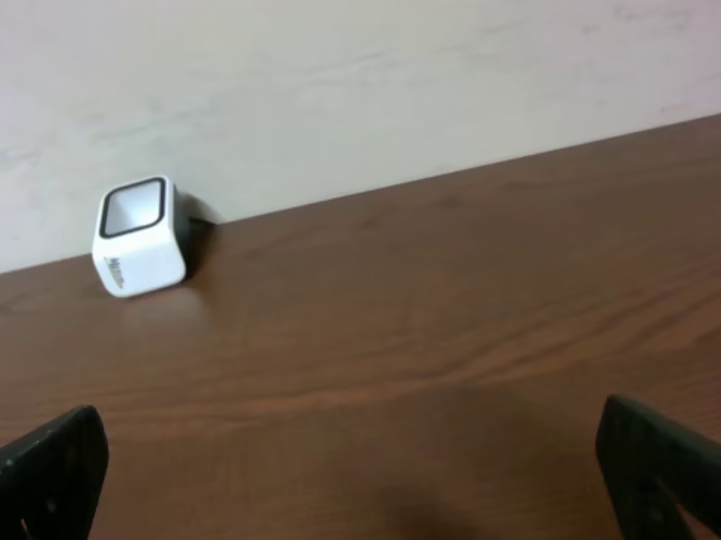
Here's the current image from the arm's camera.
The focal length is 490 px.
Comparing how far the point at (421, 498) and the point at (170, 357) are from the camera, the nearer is the point at (421, 498).
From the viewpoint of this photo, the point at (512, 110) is 54.7 centimeters away.
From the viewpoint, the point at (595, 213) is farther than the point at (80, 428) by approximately 35.8 centimeters.
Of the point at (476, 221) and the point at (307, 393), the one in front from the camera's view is the point at (307, 393).
